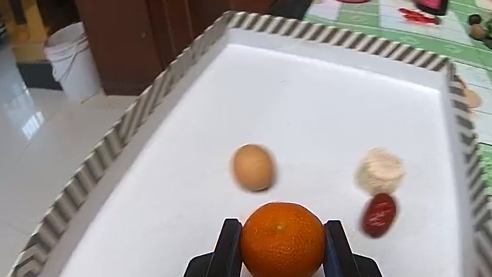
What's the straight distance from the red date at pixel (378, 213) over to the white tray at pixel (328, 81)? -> I'd say 146 mm.
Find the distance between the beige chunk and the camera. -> About 197 mm.
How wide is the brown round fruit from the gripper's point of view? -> Something like 24 mm.
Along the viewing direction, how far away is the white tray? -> The camera is 286 mm from the white tray.
